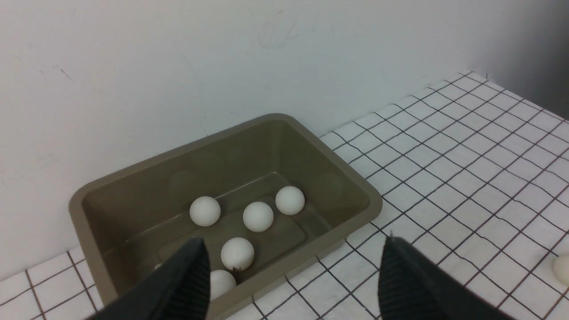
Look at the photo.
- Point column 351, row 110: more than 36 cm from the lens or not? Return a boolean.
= True
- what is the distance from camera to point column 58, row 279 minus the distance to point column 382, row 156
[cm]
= -16.2
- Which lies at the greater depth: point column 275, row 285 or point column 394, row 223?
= point column 394, row 223
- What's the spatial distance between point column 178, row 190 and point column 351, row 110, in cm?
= 32.4
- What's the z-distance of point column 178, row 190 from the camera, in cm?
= 53.1
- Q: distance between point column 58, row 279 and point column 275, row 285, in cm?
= 26.1
